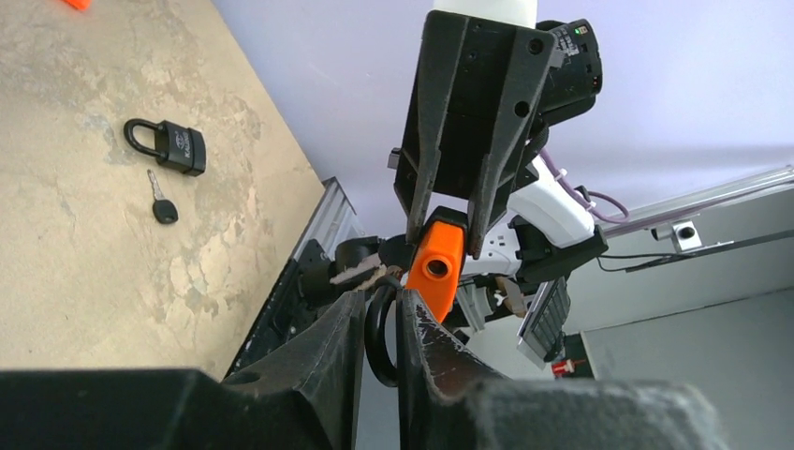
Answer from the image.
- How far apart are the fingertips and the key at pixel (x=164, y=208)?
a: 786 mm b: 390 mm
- b
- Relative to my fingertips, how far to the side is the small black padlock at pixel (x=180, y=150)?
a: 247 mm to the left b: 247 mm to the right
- a
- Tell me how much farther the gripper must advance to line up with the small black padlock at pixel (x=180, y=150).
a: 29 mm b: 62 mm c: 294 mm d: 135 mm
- c
